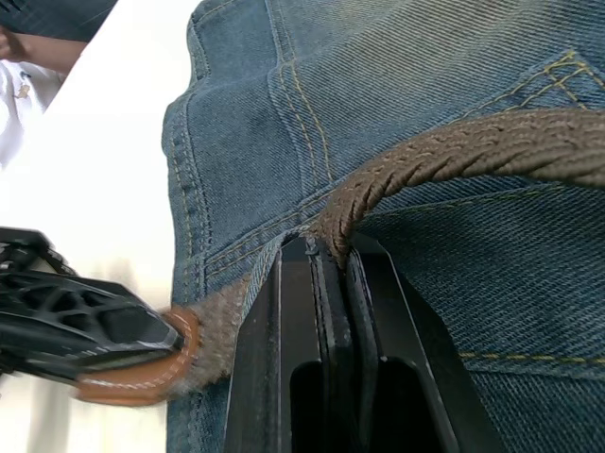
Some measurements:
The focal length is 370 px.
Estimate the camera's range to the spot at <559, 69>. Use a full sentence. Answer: The z-distance from the camera to the spot at <559, 69> is 9.6cm.
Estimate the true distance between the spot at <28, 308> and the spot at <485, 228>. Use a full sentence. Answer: The straight-line distance between the spot at <28, 308> and the spot at <485, 228> is 14.2cm.
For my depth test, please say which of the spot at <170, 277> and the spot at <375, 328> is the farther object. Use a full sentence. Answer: Of the pair the spot at <170, 277> and the spot at <375, 328>, the one farther out is the spot at <170, 277>.
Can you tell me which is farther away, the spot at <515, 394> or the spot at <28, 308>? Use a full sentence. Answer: Of the spot at <515, 394> and the spot at <28, 308>, the more remote from the camera is the spot at <28, 308>.
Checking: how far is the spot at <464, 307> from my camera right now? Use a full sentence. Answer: The spot at <464, 307> sits 8.7cm from the camera.
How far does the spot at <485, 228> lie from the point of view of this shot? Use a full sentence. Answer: From the lens, the spot at <485, 228> is about 9.0cm away.
